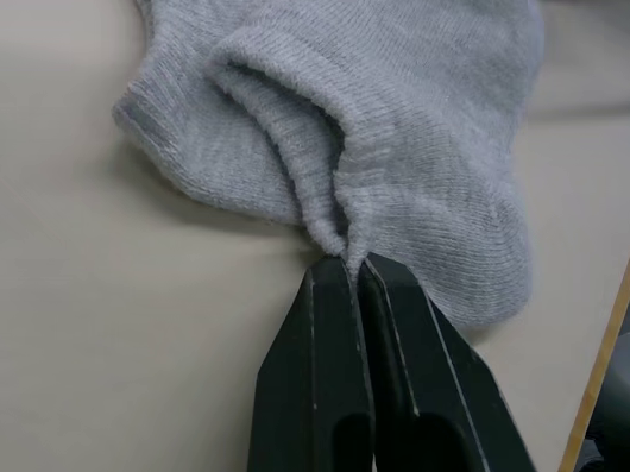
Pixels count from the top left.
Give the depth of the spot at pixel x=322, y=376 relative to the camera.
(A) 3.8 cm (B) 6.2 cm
B
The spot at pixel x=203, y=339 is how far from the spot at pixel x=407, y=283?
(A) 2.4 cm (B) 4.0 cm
B
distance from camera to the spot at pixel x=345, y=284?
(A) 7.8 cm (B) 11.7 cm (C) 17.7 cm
A
